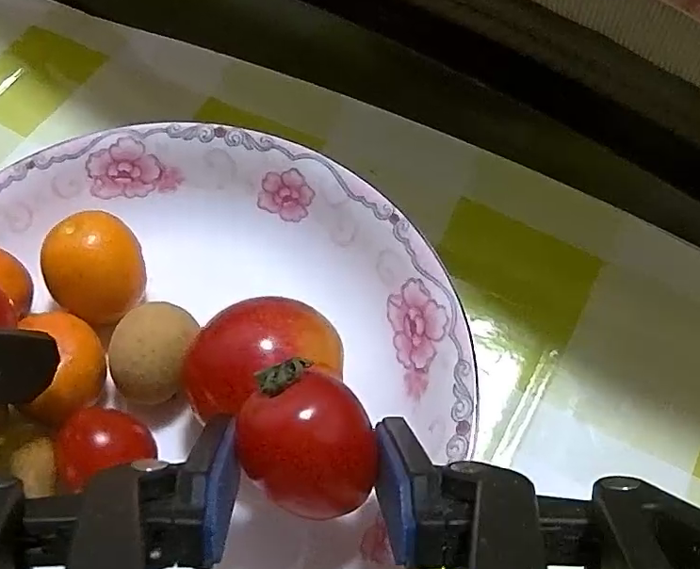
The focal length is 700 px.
The surface at (321,67) has a depth from the camera of 10.2 inches.
The depth of the surface at (561,22) is 8.2 inches.
The picture puts the surface at (132,292) at a depth of 8.0 inches.
The distance between the lens and the surface at (329,498) is 5.1 inches.
